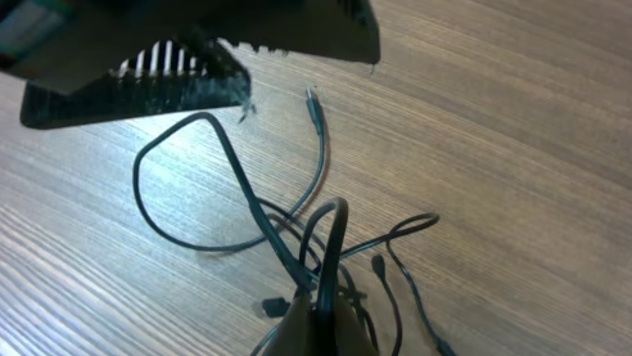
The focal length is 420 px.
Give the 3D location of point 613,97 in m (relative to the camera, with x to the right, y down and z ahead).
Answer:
(0.284, -0.077, 0.387)

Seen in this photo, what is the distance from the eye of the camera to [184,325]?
353mm

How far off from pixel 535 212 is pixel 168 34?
0.360 m

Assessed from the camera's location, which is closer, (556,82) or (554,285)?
(554,285)

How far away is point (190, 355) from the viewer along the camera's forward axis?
0.345 metres

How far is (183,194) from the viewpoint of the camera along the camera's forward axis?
0.391 metres

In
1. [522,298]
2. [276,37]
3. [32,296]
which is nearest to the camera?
[276,37]

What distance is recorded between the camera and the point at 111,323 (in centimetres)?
35.9

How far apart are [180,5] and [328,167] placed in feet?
1.054

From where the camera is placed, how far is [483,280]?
34.4 centimetres

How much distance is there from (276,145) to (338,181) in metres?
0.070

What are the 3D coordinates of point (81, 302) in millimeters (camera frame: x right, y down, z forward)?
(-204, 108, 367)

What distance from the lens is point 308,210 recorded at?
0.377m

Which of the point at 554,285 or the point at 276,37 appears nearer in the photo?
the point at 276,37

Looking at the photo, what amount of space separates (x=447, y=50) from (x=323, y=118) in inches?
5.80

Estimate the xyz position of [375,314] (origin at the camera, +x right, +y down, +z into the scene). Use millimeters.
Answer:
(49, 111, 343)

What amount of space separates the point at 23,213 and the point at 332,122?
30.7cm

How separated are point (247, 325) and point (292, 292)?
45mm

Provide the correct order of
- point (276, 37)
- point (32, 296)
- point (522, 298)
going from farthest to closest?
point (32, 296)
point (522, 298)
point (276, 37)

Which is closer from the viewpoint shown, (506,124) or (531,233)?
(531,233)

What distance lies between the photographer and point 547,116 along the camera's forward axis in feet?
1.269

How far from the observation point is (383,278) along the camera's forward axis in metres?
0.352

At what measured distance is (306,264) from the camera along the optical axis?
36.0 cm
